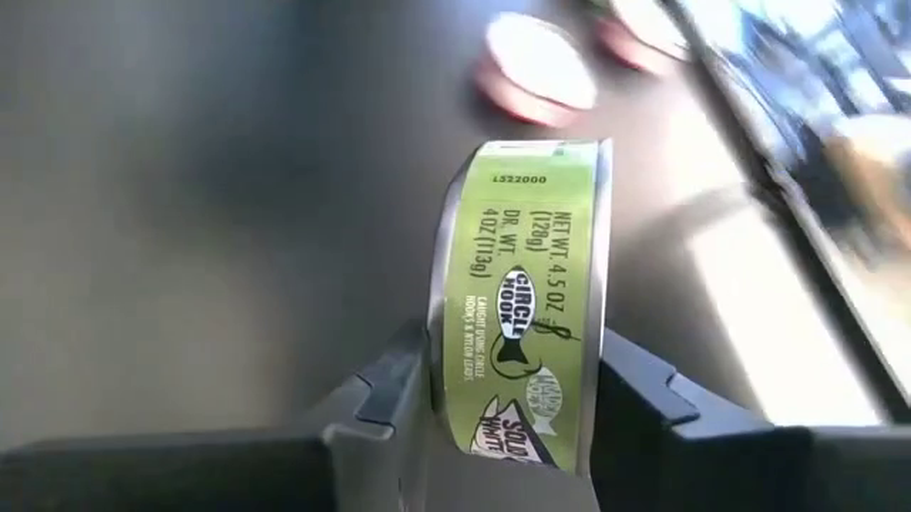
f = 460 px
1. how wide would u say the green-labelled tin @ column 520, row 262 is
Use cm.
3.1 cm
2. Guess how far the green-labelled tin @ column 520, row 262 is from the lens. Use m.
0.083 m
